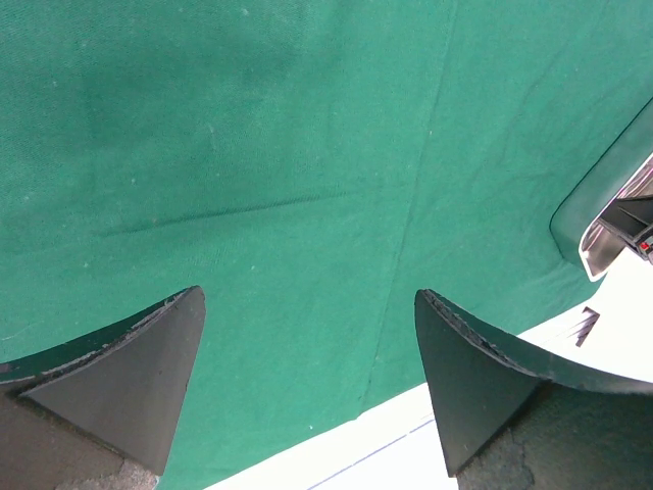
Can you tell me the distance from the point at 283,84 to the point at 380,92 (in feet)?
0.228

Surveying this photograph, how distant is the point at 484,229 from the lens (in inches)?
16.12

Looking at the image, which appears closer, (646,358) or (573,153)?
(573,153)

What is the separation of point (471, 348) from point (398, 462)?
648mm

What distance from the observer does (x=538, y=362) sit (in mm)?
79

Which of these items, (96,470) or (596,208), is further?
(596,208)

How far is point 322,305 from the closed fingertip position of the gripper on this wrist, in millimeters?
191

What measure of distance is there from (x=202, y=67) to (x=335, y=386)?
32.9 centimetres

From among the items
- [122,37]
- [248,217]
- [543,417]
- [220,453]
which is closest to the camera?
[543,417]

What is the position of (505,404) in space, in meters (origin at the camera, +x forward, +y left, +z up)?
(0.075, -0.034, -0.029)

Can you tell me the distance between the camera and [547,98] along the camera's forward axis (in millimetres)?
351

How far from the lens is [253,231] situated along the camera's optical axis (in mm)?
262

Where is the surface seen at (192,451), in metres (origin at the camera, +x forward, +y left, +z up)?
(0.348, 0.116, -0.177)

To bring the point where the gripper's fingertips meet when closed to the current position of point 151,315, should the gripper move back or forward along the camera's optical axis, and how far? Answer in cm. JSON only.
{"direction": "back", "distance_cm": 3.9}

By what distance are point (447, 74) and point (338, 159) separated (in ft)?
0.326

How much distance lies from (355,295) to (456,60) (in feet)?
0.653

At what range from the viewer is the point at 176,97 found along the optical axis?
0.196m

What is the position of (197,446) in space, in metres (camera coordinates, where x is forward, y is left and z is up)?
(0.349, 0.112, -0.173)

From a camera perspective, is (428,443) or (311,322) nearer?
(311,322)

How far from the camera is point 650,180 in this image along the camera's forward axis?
0.559 m

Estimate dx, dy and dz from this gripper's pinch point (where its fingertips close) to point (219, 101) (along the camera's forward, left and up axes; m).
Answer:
(0.059, 0.049, 0.094)

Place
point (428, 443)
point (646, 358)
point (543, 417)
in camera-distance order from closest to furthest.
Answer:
point (543, 417)
point (428, 443)
point (646, 358)

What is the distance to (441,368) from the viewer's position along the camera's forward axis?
0.384ft

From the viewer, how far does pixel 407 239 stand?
35.1 centimetres

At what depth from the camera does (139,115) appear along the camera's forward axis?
0.629 feet

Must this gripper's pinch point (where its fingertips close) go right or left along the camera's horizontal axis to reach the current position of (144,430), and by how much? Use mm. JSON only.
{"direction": "left", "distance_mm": 41}

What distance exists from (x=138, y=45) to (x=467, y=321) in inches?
7.01
